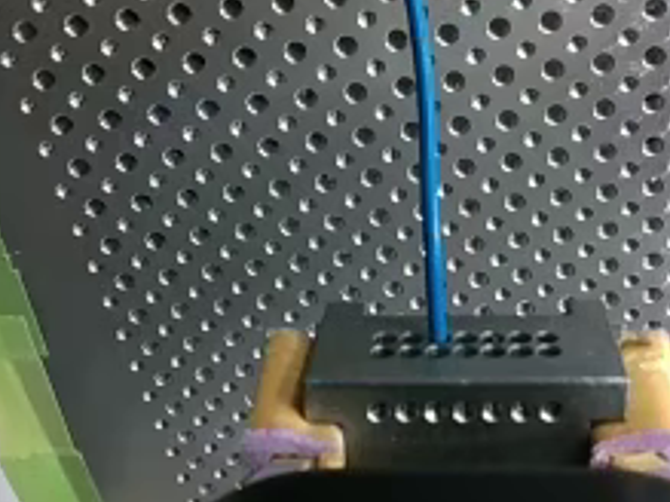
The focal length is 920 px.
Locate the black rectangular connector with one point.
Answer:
[463, 371]

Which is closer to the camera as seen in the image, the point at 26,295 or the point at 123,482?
the point at 26,295

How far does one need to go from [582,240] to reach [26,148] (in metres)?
0.239

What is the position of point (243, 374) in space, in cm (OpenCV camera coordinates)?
(-4.4, 6.1, 46.4)

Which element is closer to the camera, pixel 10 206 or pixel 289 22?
pixel 289 22

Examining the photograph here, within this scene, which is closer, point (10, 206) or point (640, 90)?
point (640, 90)

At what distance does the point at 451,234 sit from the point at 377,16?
105 mm

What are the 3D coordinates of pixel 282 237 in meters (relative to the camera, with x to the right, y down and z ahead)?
(-0.023, -0.006, 0.415)

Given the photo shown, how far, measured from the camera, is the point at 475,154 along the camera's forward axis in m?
0.382

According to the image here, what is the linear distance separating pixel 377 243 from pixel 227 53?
4.16 inches

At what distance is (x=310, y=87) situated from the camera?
37.2 centimetres

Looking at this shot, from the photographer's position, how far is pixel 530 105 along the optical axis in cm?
36.7

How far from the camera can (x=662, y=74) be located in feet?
1.162

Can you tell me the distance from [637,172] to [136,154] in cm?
21.1

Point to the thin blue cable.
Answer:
[423, 117]

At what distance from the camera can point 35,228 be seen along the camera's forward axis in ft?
1.389

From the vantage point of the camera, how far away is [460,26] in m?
0.351

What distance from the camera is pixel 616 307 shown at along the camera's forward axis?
422 millimetres

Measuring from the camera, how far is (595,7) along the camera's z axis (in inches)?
13.43
